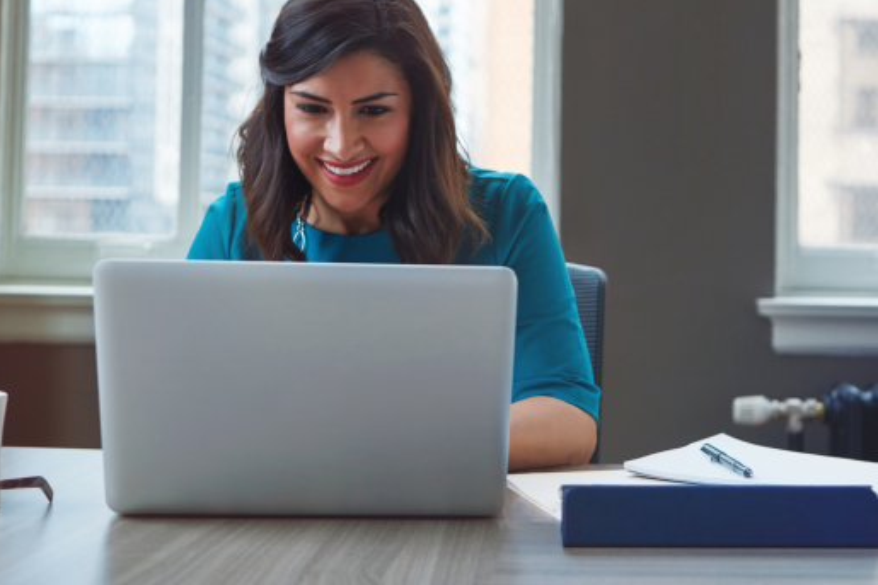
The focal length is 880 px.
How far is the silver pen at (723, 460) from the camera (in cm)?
82.1
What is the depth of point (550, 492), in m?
0.81
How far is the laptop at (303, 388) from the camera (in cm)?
65.3
